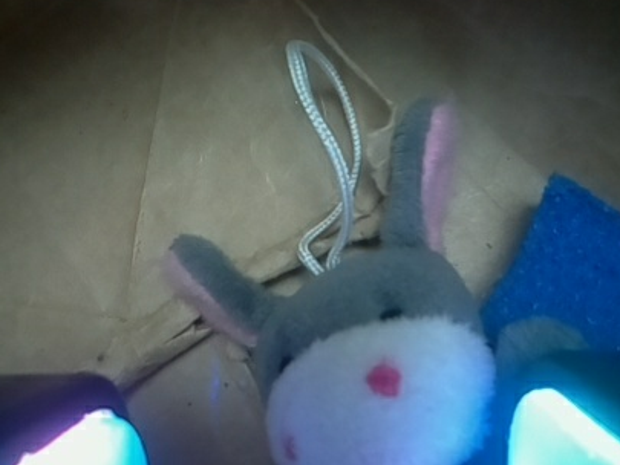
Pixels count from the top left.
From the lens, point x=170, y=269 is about 0.10 meters away.
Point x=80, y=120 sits 0.11 meters from the camera.
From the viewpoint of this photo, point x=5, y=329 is 0.10 meters away.
